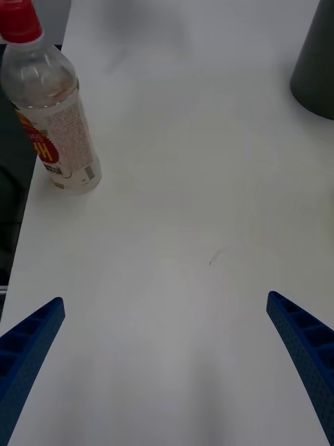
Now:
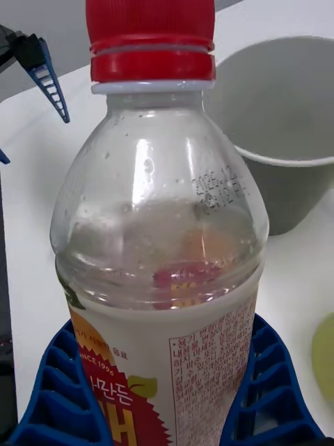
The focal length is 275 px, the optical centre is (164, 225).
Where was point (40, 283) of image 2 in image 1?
[94, 84]
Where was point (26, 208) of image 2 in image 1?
[98, 30]
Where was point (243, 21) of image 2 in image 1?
out of view
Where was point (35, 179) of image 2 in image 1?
[114, 13]
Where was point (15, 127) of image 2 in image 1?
out of view
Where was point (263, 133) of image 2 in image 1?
out of view
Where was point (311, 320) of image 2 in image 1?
out of view
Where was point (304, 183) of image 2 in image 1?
out of view
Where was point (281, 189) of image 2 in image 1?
out of view
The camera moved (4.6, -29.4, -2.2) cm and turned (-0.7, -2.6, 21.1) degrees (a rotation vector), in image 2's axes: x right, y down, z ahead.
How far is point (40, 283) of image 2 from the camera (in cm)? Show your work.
Match in image 1: (94, 84)
Lens distortion: small
With the camera's turn undone = (94, 84) rotated by (0.7, 2.6, -21.1) degrees = (60, 114)
Shift in y = 114 - 283 = -169 px
Pixels from centre = 114 - 225 = -111 px
Depth = (focal length × move down - pixels from centre × move ahead) / shift = (275 × (-29.4) - (-111) × (-2.2)) / (-169) = (-8085 - 244.2) / (-169) = -8329.2 / (-169) = 49.3 cm
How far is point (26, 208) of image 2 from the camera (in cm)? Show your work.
Match in image 1: (98, 30)
Lens distortion: too large to triangulate
Depth by eye ≈ 56.9 cm
